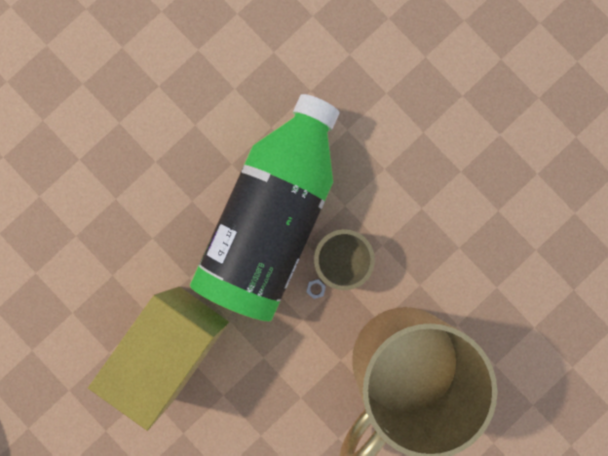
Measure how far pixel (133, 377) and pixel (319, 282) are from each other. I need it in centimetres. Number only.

14.4

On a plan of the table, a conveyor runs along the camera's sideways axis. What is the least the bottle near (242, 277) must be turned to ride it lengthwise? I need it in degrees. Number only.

66

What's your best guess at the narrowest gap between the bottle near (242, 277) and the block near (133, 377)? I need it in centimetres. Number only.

1.1

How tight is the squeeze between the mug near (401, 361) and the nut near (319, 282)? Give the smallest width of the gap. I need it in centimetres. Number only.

3.8

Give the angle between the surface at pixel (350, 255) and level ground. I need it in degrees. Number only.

0

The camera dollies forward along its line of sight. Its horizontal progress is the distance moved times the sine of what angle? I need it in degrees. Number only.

2

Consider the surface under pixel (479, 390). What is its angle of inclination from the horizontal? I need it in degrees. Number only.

90

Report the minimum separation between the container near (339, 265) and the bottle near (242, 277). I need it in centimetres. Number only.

0.8

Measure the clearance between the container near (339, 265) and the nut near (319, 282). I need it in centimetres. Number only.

0.4

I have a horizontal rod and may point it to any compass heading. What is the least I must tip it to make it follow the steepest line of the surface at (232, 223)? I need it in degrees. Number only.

38

